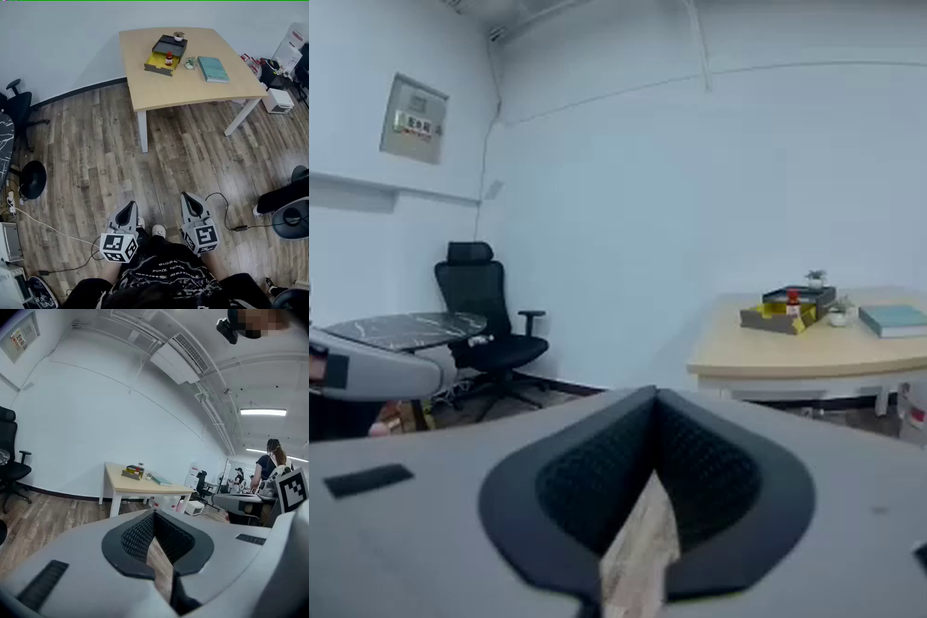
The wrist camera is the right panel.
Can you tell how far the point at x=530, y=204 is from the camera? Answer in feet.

6.7 feet

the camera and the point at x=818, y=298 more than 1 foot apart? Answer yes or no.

yes

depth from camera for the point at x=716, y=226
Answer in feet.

5.0 feet

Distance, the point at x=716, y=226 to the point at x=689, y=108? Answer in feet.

2.6 feet

